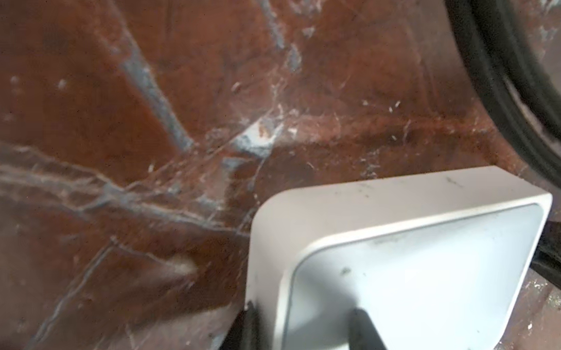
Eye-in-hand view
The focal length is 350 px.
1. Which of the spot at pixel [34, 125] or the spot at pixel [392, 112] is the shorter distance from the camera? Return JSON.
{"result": "spot at pixel [34, 125]"}
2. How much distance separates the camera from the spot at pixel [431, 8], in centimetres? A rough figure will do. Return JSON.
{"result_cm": 9}
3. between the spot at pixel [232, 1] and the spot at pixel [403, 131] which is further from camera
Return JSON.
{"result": "spot at pixel [403, 131]"}
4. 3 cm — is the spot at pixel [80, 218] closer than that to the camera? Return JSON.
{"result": false}
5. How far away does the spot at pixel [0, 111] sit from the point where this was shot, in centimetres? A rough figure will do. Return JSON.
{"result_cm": 7}
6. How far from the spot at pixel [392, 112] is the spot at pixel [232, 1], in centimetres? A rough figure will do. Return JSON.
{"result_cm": 6}
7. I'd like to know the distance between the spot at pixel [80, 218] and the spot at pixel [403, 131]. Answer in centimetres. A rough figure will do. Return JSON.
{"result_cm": 9}
